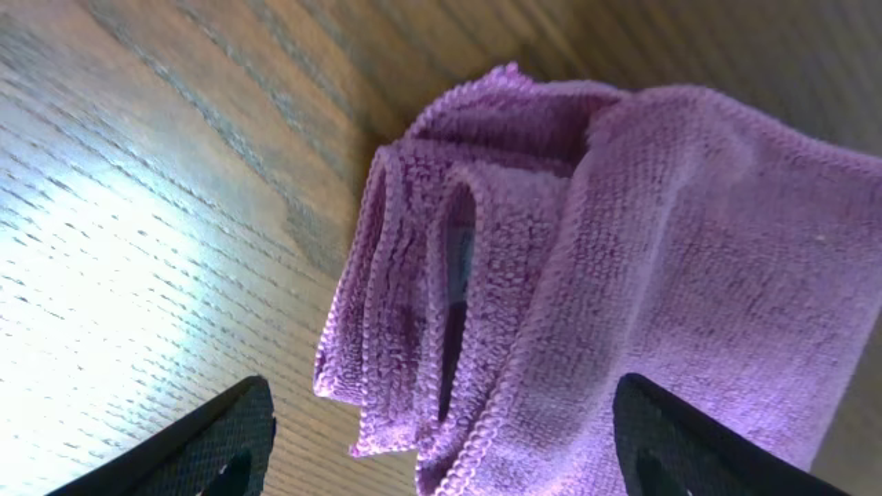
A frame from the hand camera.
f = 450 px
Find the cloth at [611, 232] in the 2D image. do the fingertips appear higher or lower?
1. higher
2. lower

2

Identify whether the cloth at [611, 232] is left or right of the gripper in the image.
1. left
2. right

2

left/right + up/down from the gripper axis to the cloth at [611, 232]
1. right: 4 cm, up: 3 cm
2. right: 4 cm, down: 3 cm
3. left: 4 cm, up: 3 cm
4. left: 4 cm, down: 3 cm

1

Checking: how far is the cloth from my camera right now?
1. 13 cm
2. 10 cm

2

